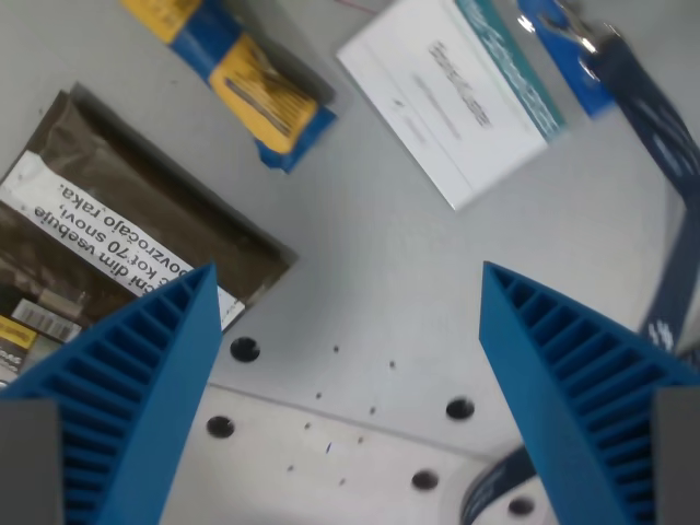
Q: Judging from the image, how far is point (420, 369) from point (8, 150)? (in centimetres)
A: 26.0 centimetres.
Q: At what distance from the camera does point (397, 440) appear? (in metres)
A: 0.428 metres.
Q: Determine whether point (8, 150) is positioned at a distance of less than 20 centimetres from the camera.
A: No.
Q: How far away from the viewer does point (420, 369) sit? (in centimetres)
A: 40.5 centimetres.
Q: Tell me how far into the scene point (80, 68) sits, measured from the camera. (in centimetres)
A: 33.0 centimetres.
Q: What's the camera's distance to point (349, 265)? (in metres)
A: 0.376 metres.
